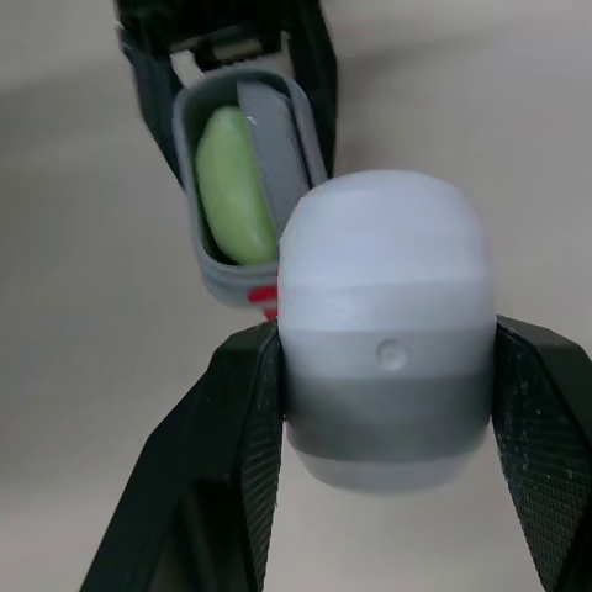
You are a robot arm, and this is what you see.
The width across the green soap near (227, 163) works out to 1.7cm.
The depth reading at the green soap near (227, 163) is 12.4cm.
